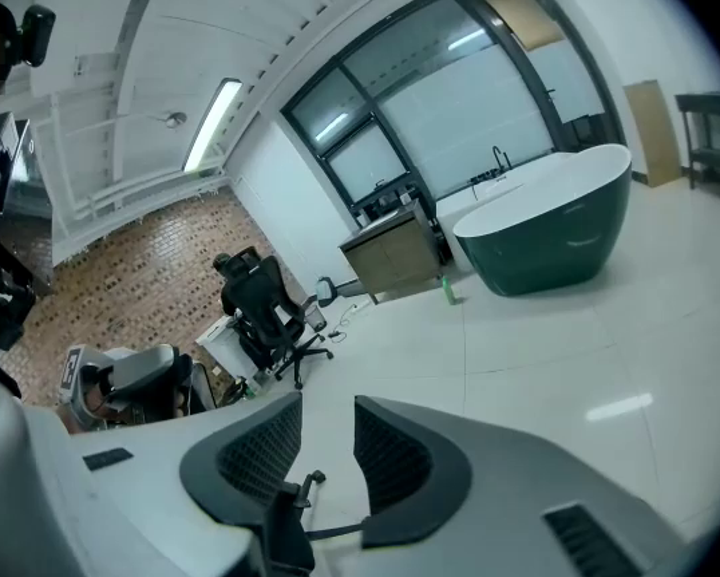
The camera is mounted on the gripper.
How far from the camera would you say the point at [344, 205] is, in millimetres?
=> 2549 mm
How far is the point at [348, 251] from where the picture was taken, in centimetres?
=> 191.2 cm
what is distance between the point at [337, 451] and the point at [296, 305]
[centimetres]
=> 117.3 cm
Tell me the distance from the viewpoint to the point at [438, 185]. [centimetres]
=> 217.0 cm
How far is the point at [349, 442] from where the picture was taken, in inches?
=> 37.6 in
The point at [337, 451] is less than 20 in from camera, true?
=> No
